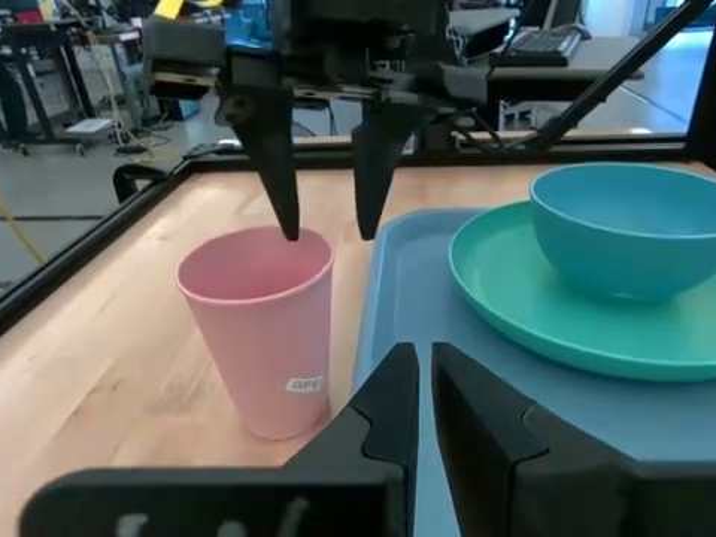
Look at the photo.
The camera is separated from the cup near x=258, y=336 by 23.4 centimeters.
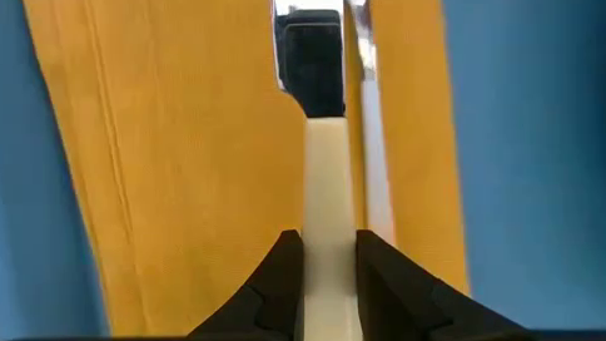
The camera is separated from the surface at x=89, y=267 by 12.9 centimeters.
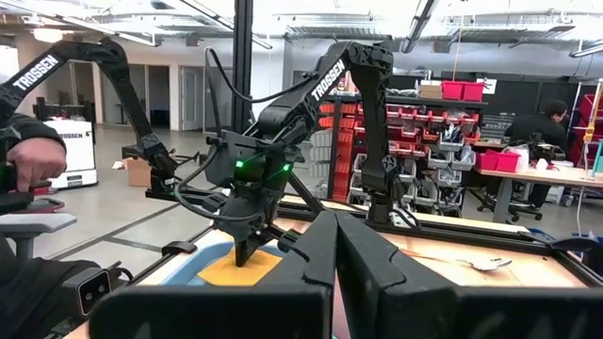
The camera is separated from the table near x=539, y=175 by 194.5 centimeters.
